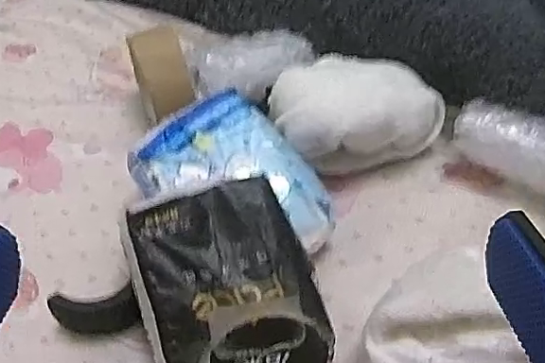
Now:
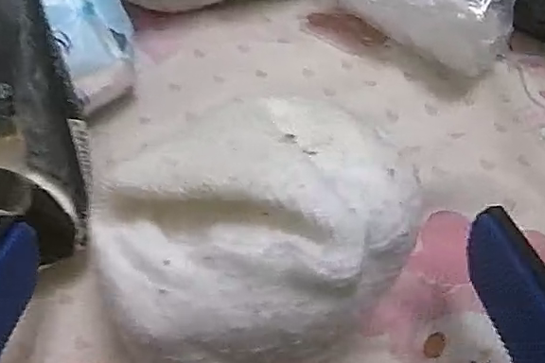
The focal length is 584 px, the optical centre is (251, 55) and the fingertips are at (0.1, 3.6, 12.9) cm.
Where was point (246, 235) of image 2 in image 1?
[481, 336]
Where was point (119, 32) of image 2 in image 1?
[323, 202]
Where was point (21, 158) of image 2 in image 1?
[296, 307]
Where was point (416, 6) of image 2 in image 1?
[531, 160]
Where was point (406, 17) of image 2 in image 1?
[522, 167]
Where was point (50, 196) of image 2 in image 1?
[314, 330]
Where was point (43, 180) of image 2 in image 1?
[309, 320]
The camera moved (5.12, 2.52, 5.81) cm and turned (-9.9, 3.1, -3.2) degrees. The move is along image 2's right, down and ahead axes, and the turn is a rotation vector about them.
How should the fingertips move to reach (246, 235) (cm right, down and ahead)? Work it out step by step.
In image 1: (481, 336)
Lens distortion: too large to triangulate
Estimated depth: about 9.1 cm
Right of the camera = (x - centre x) * depth / focal length = (246 - 251) * 9.1 / 584 = -0.1 cm
Down from the camera = (y - centre y) * depth / focal length = (235 - 55) * 9.1 / 584 = 2.8 cm
From the fingertips = (right, down, depth) - fingertips = (-0.1, 2.8, 9.1) - (0.1, 3.6, 12.9) = (-0.2, -0.8, -3.8) cm
Between the fingers? maybe
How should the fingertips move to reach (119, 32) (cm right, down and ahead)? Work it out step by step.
In image 1: (323, 202)
Lens distortion: small
Without the rotation = (323, 202) rotated by (9.9, -3.1, 3.2) degrees = (284, 101)
Parallax in x = 284 - 119 = 165 px
Pixels from centre = 284 - 251 = 33 px
Depth = (focal length * move right - pixels from centre * move ahead) / parallax = (584 * 5.12 - 33 * 5.81) / 165 = (2990.08 - 191.73) / 165 = 2798.35 / 165 = 17.0 cm
Right of the camera = (x - centre x) * depth / focal length = (119 - 251) * 17.0 / 584 = -3.8 cm
Down from the camera = (y - centre y) * depth / focal length = (32 - 55) * 17.0 / 584 = -0.7 cm
From the fingertips = (right, down, depth) - fingertips = (-3.8, -0.7, 17.0) - (0.1, 3.6, 12.9) = (-3.9, -4.3, 4.1) cm
Between the fingers? no
